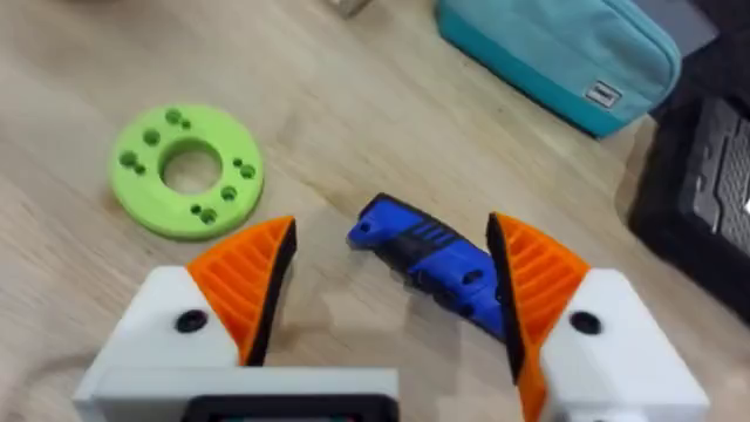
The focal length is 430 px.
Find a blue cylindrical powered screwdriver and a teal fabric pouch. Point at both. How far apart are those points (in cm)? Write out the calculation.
Blue cylindrical powered screwdriver: at (433, 260), depth ≈ 29.1 cm
Teal fabric pouch: at (563, 53), depth ≈ 38.1 cm
Gap across the image ≈ 21.5 cm
Depth gap = 38.1 - 29.1 = 9.0 cm
Straight-line distance = √(gap across the image² + depth gap²) = √(21.5² + 9.0²) = 23.3 cm
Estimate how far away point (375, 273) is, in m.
0.316
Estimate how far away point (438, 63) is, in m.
0.394
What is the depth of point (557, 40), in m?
0.375
